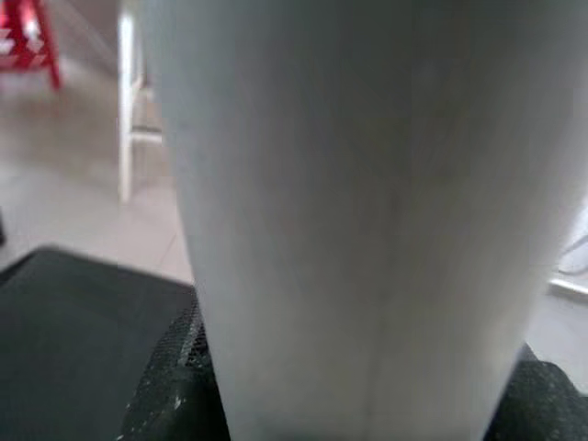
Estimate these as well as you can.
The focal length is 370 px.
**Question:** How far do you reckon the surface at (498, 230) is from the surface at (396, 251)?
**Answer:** 1.3 centimeters.

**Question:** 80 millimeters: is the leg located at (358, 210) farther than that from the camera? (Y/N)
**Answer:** N.

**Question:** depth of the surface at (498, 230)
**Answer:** 4.5 centimeters.

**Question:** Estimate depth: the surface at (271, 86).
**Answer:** 3.9 centimeters.

